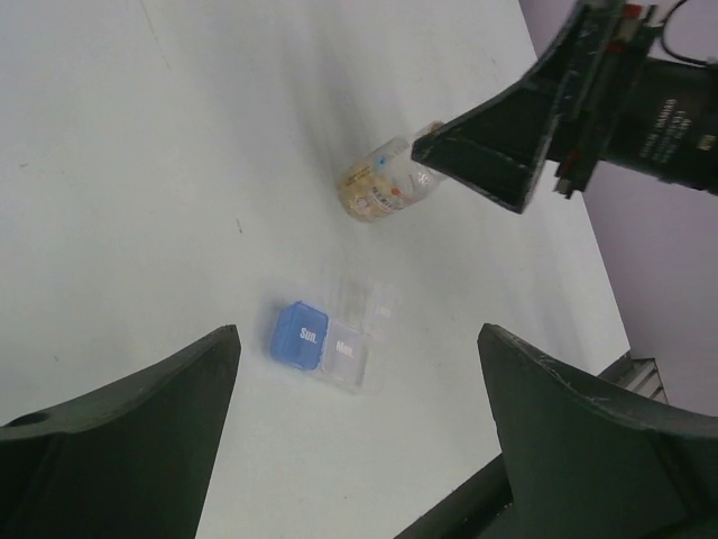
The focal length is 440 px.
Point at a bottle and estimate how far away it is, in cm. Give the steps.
Position in the image: (385, 182)
Edge pixels: (382, 145), (412, 203)
Apparent size = √((412 - 382)² + (203 - 145)²) = 65 px
Actual size ≈ 4.9 cm
Distance from the camera = focal length × actual size / apparent size = 440 × 4.9 / 65 = 33.2 cm
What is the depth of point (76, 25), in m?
0.253
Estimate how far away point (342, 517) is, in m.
0.287
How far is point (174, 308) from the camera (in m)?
0.250
